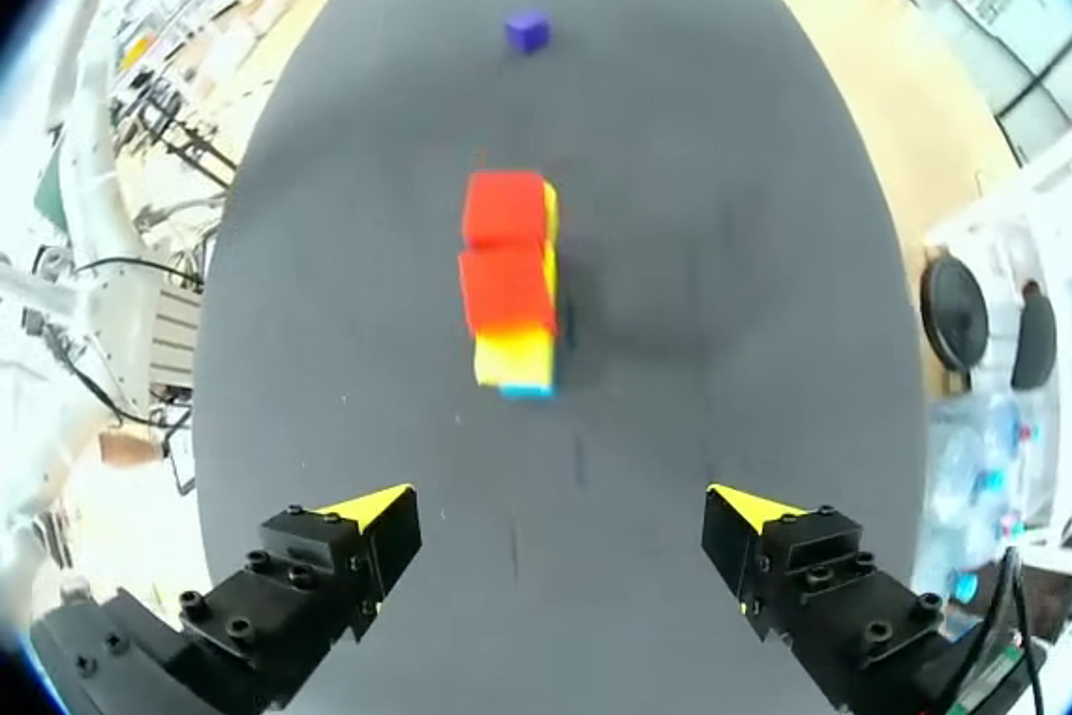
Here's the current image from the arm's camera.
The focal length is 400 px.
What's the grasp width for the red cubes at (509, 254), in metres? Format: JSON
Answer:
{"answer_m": 0.032}
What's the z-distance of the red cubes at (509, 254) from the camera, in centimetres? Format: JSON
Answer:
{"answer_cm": 14.2}
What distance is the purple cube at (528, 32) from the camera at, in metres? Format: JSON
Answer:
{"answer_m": 0.275}
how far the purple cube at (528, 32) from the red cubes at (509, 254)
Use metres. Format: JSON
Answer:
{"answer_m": 0.291}
